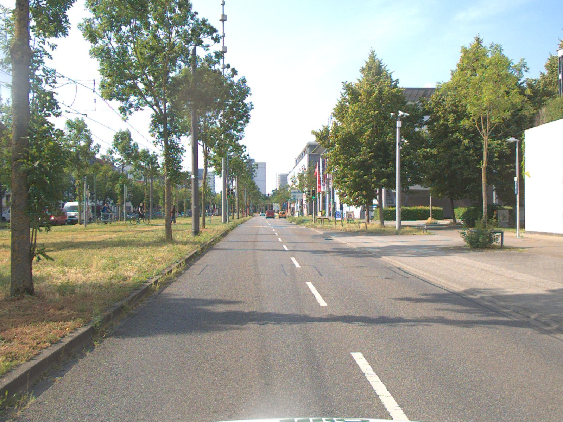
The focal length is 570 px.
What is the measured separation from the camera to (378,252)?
19978 millimetres

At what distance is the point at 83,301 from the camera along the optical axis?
8007 millimetres

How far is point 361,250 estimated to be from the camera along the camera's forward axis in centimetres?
2127

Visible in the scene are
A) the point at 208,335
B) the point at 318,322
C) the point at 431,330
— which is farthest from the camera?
the point at 318,322

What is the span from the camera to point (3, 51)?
7.98m

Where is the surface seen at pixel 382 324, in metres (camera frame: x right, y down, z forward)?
(1.36, 1.45, 7.63)

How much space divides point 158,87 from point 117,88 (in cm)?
157

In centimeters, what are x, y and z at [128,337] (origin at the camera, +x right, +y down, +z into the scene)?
(-180, 142, 673)

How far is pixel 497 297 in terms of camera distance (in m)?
9.97

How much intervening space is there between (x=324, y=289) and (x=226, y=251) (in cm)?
967

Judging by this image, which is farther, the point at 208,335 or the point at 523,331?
the point at 523,331

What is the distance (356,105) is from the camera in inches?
1482

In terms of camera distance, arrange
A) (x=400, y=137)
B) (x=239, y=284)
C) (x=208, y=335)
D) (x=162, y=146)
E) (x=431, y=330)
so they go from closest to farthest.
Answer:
1. (x=208, y=335)
2. (x=431, y=330)
3. (x=239, y=284)
4. (x=162, y=146)
5. (x=400, y=137)

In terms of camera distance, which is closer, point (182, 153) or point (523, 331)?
point (523, 331)

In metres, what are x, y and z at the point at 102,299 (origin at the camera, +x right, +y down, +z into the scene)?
(-2.59, 1.22, 8.33)

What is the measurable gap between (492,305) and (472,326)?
2.06 m

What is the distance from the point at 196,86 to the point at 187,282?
10469 millimetres

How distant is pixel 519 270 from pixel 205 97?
13.4 metres

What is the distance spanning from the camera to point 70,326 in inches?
255

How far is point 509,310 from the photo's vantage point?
882 centimetres

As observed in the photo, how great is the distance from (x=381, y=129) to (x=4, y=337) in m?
34.3

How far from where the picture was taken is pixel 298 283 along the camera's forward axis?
11.6 metres

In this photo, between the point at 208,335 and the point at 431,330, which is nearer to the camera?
the point at 208,335
